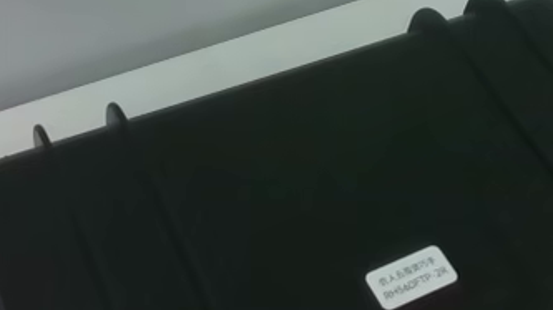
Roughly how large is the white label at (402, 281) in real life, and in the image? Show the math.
Real span ≈ 2.9 cm
Endpoints: (374, 294), (448, 261)
Apparent span = √((448 - 374)² + (294 - 261)²) = 81 px
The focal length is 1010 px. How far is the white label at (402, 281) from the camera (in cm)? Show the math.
Depth = focal length · real span / apparent span = 1010 · 2.9 / 81 = 36.2 cm
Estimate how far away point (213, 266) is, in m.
0.35
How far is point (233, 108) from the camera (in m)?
0.39
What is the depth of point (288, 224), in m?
0.36
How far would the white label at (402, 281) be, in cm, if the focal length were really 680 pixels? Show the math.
Depth = focal length · real span / apparent span = 680 · 2.9 / 81 = 24.3 cm
